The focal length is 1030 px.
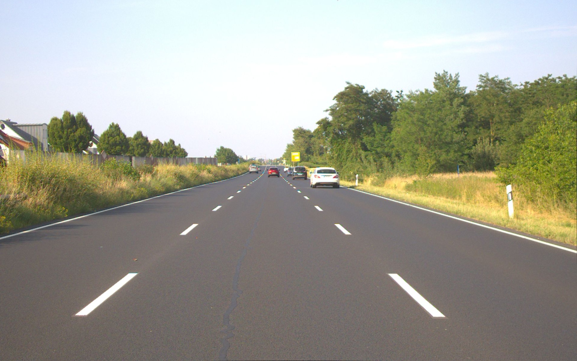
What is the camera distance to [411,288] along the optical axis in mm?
12810

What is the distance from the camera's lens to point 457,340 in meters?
9.01

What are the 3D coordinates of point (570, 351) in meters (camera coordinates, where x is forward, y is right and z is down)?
(8.48, 2.33, 1.43)

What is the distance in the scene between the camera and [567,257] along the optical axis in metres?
17.2

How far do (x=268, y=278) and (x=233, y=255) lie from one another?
3.50 metres

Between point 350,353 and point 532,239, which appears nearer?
point 350,353

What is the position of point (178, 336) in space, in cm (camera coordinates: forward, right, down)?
(904, -95, 139)

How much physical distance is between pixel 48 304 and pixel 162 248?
733 cm

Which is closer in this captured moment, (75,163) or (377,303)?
(377,303)

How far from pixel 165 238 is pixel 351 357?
13.2 m

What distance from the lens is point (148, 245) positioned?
1925 cm

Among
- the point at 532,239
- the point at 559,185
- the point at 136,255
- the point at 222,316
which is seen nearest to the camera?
the point at 222,316

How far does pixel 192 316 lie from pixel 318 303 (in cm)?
170

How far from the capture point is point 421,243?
1969cm

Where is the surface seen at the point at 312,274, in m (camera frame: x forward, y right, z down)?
(14.29, 0.37, 1.35)

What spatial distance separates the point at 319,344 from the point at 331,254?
8.74 m

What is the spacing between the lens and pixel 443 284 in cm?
1319

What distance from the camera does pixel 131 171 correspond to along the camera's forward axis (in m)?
47.0

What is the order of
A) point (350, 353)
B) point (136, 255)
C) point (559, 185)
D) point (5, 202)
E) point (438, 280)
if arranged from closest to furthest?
point (350, 353)
point (438, 280)
point (136, 255)
point (5, 202)
point (559, 185)

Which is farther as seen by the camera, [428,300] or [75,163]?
[75,163]

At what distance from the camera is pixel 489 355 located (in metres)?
8.26

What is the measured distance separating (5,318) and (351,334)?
11.4ft

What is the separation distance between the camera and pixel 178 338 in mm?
9068
